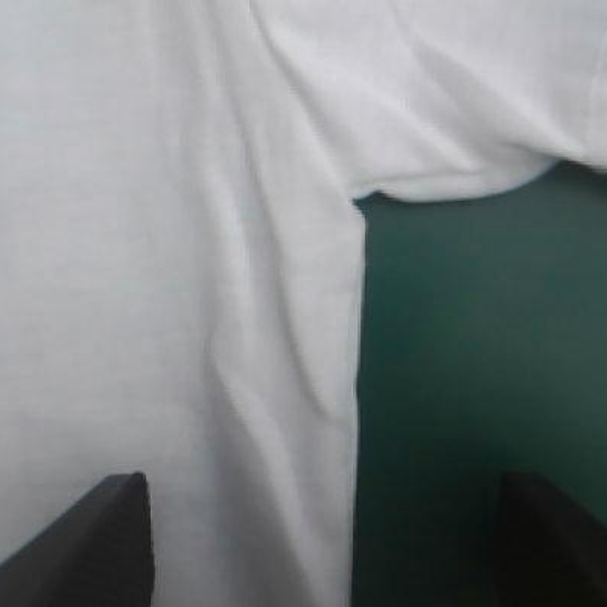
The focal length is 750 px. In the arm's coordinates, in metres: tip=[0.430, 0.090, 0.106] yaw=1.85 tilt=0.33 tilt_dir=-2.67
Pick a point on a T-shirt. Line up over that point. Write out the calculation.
T-shirt: pixel (93, 221)
Where the gripper would land: (321, 511)
Error right in the picture ≈ -0.039 m
Error up in the picture ≈ 0.050 m
Picture right, in the arm's axes = (cos(yaw), sin(yaw)) = (cos(1.85), sin(1.85)) = (-0.276, 0.961)
Picture up, in the arm's axes = (-sin(yaw), cos(yaw)) = (-0.961, -0.276)
Move = error right × picture right + error up × picture up = -0.039 × (-0.276, 0.961) + 0.050 × (-0.961, -0.276) = (-0.037, -0.051) m
Target = tip + move = (0.430, 0.090) + (-0.037, -0.051) = (0.393, 0.039) m
Distance to move = √((-0.037)² + (-0.051)²) = 0.063 m
Already lined up (within 0.02 m)? 0.063 ≥ 0.02, so no
